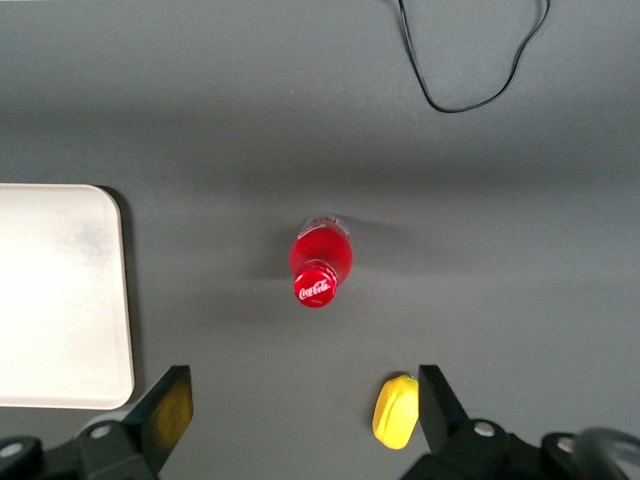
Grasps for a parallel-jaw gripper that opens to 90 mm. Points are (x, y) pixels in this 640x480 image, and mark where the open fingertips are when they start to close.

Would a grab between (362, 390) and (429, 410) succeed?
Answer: Yes

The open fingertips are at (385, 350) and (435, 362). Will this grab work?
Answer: No

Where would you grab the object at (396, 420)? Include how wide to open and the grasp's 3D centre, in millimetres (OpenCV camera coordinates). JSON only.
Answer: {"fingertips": [[370, 396], [418, 409]], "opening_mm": 57, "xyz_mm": [79, 184, 433]}

